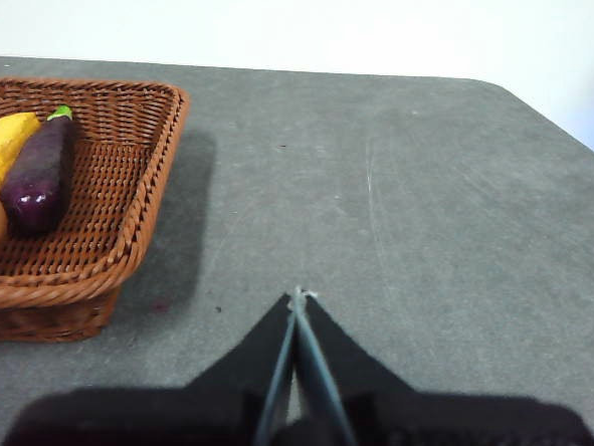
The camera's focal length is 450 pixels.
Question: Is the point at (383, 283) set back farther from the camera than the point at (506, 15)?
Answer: no

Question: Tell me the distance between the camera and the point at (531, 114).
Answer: 650mm

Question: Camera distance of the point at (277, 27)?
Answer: 668mm

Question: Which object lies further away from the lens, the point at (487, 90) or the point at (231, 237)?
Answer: the point at (487, 90)

